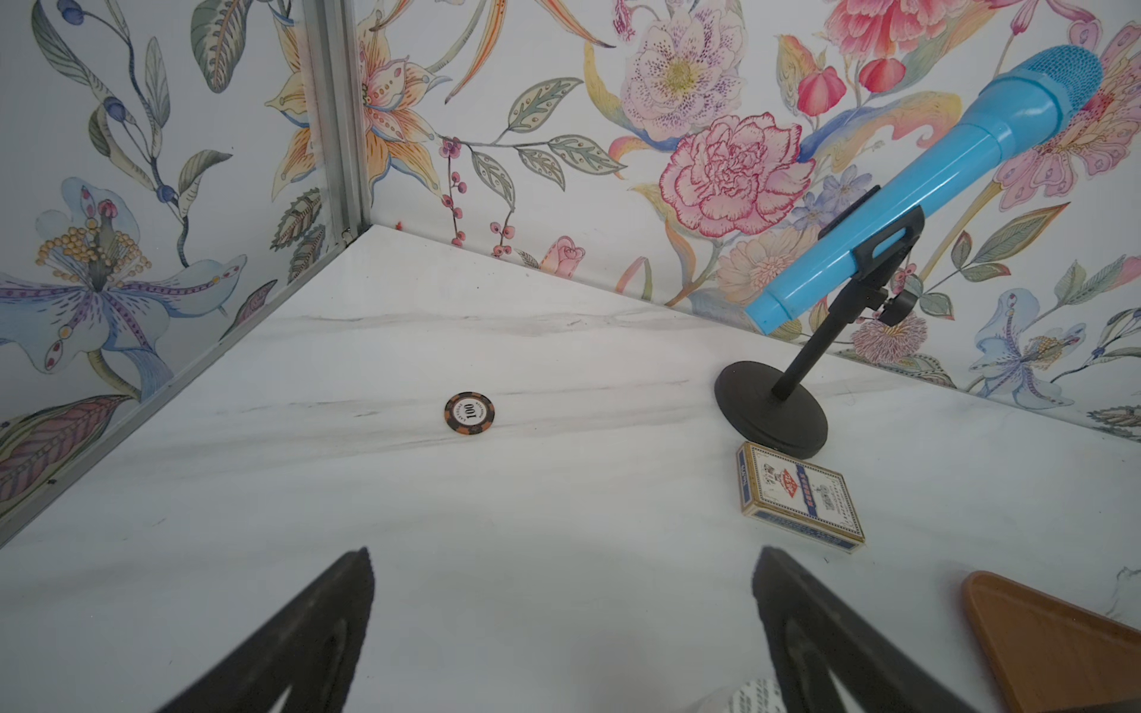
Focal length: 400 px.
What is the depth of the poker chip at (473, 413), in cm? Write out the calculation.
Physical span: about 4.0 cm
Edge pixels: (444, 413), (494, 413)
Span in pixels = 494 - 444 = 50 px
Depth = focal length * physical span / span in pixels = 400 * 4.0 / 50 = 32.0 cm
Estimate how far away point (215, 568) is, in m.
0.217
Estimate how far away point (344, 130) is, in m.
0.461
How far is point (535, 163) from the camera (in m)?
0.474
